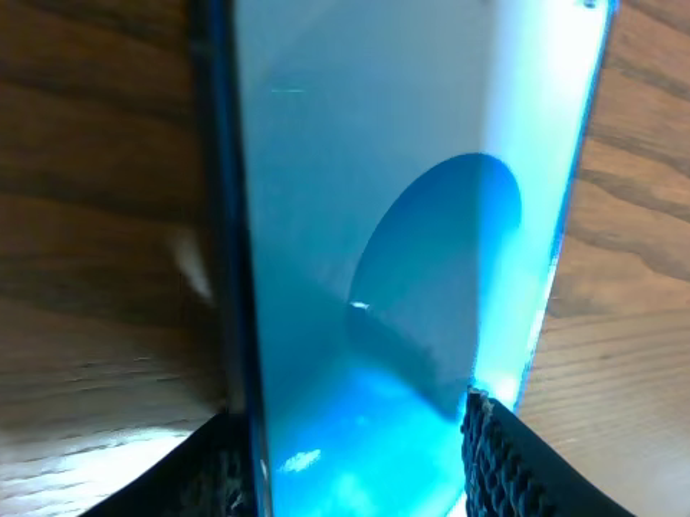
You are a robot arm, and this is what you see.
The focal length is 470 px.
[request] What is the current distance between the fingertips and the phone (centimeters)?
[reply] about 6.1 centimeters
